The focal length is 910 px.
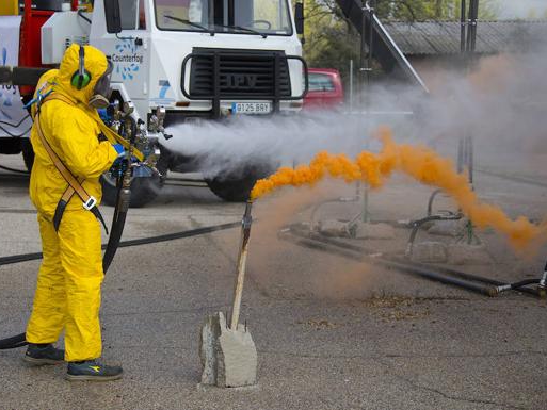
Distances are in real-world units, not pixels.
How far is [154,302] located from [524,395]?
2958 millimetres

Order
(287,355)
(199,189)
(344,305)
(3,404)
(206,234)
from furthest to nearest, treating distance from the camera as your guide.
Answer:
1. (199,189)
2. (206,234)
3. (344,305)
4. (287,355)
5. (3,404)

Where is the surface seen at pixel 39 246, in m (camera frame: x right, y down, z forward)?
(-2.28, 0.41, 8.90)

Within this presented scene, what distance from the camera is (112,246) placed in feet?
17.7

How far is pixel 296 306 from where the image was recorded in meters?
6.71

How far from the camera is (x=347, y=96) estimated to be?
23591 mm

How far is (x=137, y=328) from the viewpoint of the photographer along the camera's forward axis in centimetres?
608

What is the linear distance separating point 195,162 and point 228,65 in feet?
4.44

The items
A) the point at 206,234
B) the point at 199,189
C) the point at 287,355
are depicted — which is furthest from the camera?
the point at 199,189

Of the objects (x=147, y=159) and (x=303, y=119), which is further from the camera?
(x=303, y=119)

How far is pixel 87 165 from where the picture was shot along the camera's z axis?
15.8 feet

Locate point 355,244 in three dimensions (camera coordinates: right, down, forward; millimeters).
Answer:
(814, 391, 9052)

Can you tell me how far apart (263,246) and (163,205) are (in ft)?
11.7

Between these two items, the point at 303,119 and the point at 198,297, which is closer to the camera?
the point at 198,297

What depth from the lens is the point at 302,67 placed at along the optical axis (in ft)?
40.4

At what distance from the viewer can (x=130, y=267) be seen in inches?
315

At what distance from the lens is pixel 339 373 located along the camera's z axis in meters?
5.19

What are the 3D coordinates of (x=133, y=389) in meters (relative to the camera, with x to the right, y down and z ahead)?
(-0.75, 0.99, 4.92)

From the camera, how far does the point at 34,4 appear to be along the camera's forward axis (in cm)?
1233

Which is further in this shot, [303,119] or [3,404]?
[303,119]

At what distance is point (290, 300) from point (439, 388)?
2.09 m

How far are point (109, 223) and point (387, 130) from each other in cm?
435

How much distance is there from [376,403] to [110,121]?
223cm
